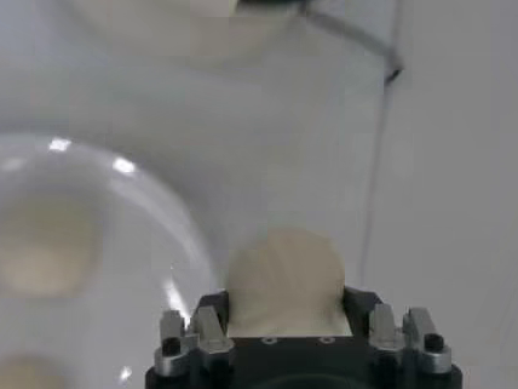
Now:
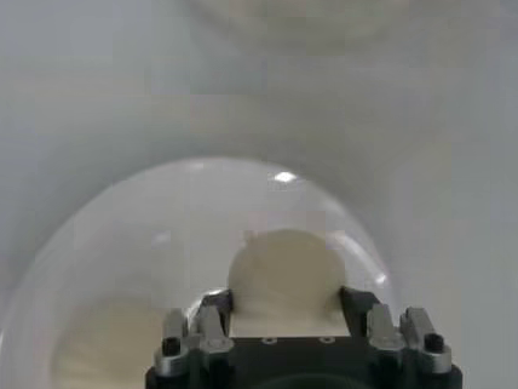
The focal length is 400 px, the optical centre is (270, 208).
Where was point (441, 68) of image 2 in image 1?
[292, 102]
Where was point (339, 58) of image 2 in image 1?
[199, 77]
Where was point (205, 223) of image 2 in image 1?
[39, 196]
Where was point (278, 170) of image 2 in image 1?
[118, 159]
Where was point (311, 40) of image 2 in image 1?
[175, 57]
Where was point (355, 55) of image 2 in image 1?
[215, 77]
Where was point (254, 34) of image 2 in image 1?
[122, 41]
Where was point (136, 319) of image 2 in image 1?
out of view
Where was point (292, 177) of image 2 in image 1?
[130, 167]
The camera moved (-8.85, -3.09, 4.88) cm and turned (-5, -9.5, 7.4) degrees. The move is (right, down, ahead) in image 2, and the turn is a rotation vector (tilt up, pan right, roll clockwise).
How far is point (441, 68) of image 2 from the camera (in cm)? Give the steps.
In image 1: (292, 102)
Lens distortion: small
Corrected for the turn = (292, 102) rotated by (5, 9.5, -7.4) degrees = (344, 55)
Shift in x = 344 − 441 = -97 px
Pixels from centre = 344 − 270 = 74 px
Depth = (focal length × move right − pixels from centre × move ahead) / shift = (400 × (-8.85) − 74 × 4.88) / (-97) = (-3540 − 361.12) / (-97) = -3901.12 / (-97) = 40.2 cm
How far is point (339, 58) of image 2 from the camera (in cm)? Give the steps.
In image 1: (199, 77)
Lens distortion: small
Corrected for the turn = (199, 77) rotated by (5, 9.5, -7.4) degrees = (246, 46)
Shift in x = 246 − 339 = -93 px
Pixels from centre = 246 − 270 = -24 px
Depth = (focal length × move right − pixels from centre × move ahead) / shift = (400 × (-8.85) − (-24) × 4.88) / (-93) = (-3540 − (-117.12)) / (-93) = -3422.88 / (-93) = 36.8 cm
